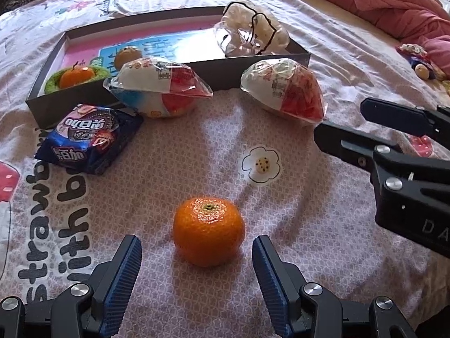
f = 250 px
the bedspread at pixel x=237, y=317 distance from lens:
12 cm
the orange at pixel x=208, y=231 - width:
4 cm
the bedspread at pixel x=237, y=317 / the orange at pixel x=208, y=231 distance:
5 cm
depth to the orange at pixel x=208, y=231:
13 cm
